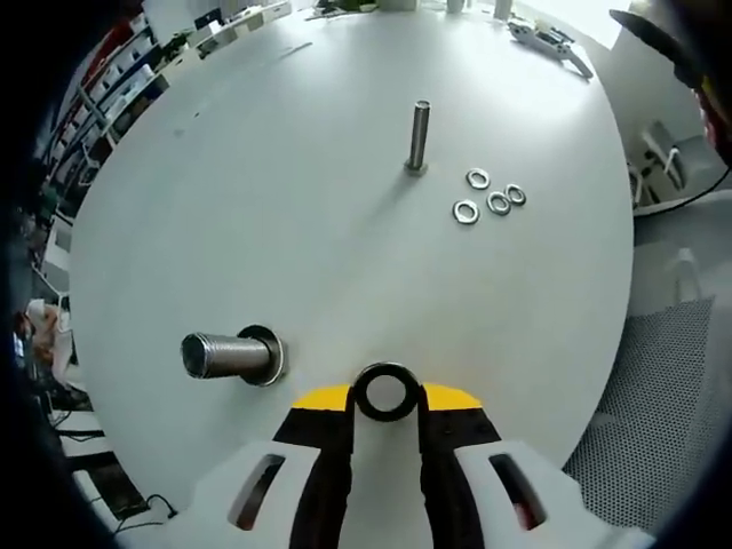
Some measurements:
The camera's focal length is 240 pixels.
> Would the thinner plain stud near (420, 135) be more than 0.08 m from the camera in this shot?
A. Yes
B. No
A
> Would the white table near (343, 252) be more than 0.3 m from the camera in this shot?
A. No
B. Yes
A
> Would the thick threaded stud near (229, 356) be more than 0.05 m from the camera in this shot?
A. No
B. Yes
B
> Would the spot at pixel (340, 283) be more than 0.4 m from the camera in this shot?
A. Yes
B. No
B
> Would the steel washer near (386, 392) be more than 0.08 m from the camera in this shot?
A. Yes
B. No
A
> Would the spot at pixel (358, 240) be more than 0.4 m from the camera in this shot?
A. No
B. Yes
A
